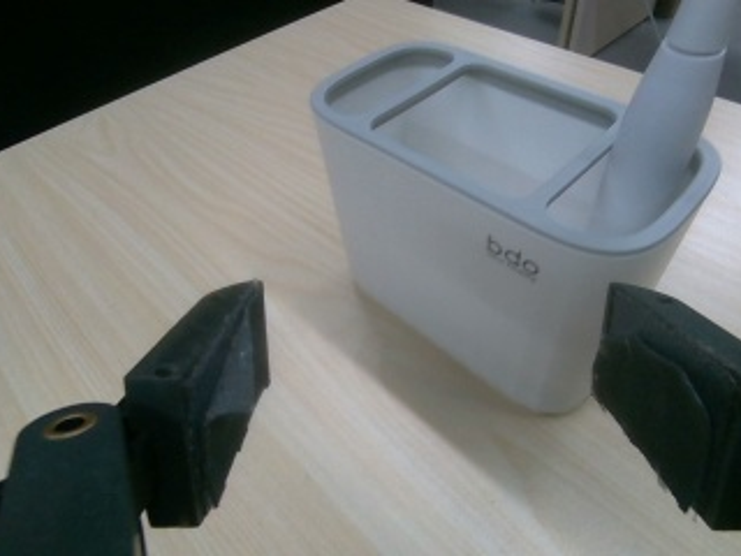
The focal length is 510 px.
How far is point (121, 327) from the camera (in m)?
0.283
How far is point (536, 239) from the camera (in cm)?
15.3
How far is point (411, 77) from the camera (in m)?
0.243
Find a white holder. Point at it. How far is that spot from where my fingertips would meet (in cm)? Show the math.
Where the fingertips would meet: at (425, 307), depth ~ 11.2 cm
White holder: at (475, 246), depth ~ 17.8 cm
Ahead = object depth - fingertip depth = 17.8 - 11.2 = 6.6 cm
Right of the fingertips ~ 2.3 cm
Down from the fingertips ~ -1.7 cm
Total distance = sqrt(ahead**2 + right**2 + down**2) = sqrt(6.6**2 + 2.3**2 + (-1.7)**2) = 7.2 cm
